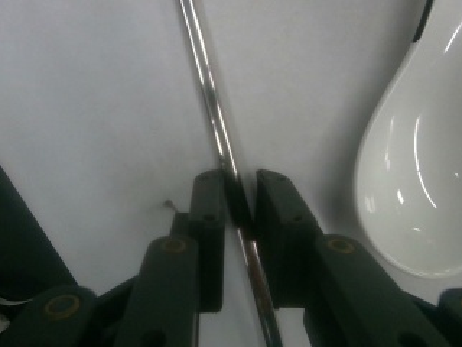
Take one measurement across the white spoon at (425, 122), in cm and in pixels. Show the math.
Physical size ≈ 7.1 cm
Edge pixels: (425, 26), (425, 276)
Size in the image = 276 - 26 = 250 px
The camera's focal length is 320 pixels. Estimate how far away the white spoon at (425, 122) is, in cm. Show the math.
Distance from the camera = focal length * physical size / size in the image = 320 * 7.1 / 250 = 9.1 cm
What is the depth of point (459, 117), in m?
0.09
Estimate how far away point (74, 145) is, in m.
0.11
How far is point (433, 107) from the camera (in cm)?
9.2
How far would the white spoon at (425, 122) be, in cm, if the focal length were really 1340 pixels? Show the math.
Distance from the camera = focal length * physical size / size in the image = 1340 * 7.1 / 250 = 38.1 cm
